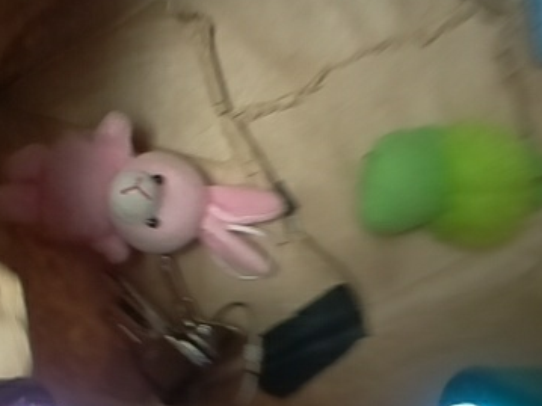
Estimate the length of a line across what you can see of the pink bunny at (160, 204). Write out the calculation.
Physical span ~ 9.0 cm
Edge pixels: (19, 151), (242, 235)
Span in pixels = sqrt((242 - 19)**2 + (235 - 151)**2) = 238 px
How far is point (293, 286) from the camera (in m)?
0.205
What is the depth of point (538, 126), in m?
0.188
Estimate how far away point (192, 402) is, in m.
0.205
